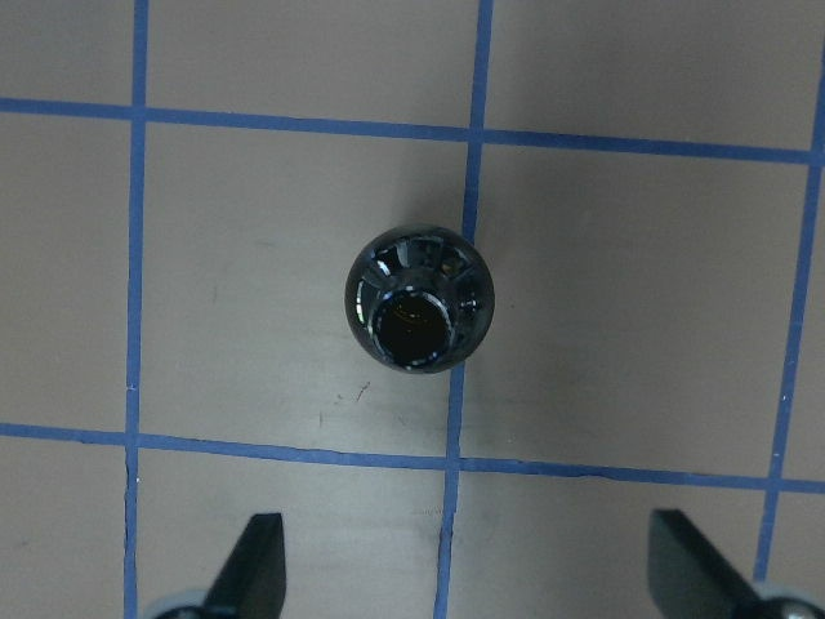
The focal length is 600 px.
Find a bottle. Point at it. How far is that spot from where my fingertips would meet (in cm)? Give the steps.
Where the fingertips would meet: at (462, 525), depth ≈ 16.0 cm
Bottle: at (419, 299), depth ≈ 22.6 cm
Ahead = object depth - fingertip depth = 22.6 - 16.0 = 6.6 cm
Right of the fingertips ≈ -1.1 cm
Down from the fingertips ≈ -6.2 cm
Distance = sqrt(ahead^2 + right^2 + down^2) = sqrt(6.6^2 + (-1.1)^2 + (-6.2)^2) = 9.1 cm
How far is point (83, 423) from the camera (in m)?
0.444
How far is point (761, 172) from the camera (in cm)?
41.5
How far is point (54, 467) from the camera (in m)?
0.449
